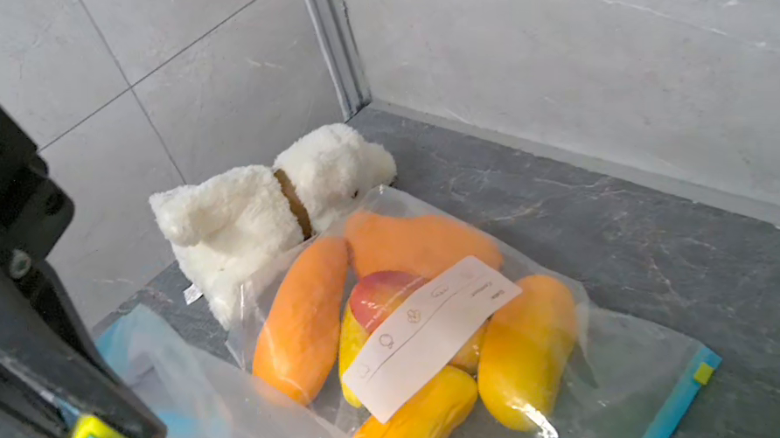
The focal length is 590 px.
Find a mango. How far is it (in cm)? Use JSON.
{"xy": [533, 326], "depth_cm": 40.6}
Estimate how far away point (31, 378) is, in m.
0.124
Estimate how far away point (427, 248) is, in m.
0.476
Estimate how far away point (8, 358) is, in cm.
12.1
